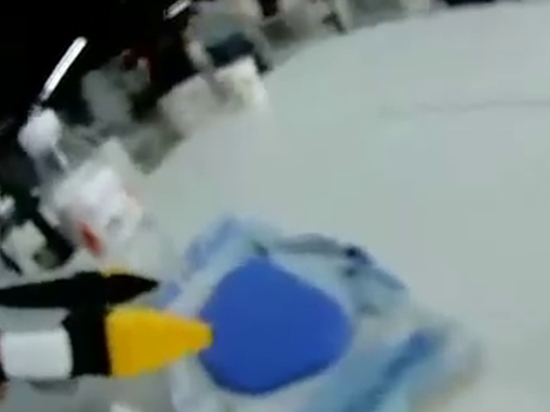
### Are the camera and the point at 533,118 separated by more than 15 cm? (yes/no)
Yes

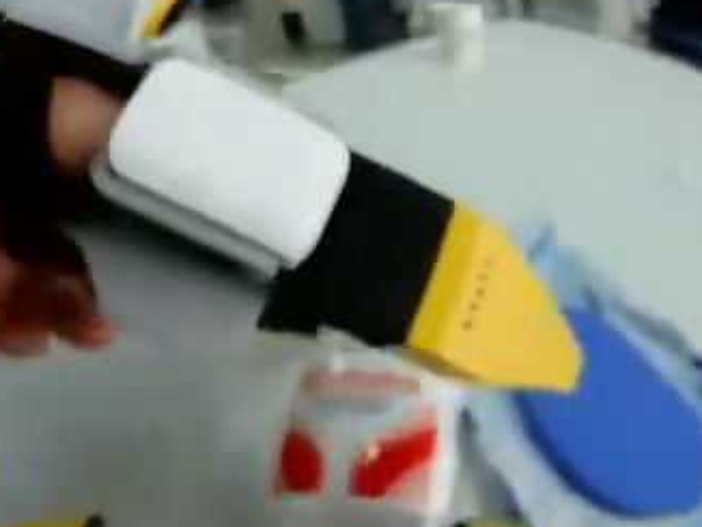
### Are the camera and the point at 375,414 separated by more than 27 cm? (yes/no)
No

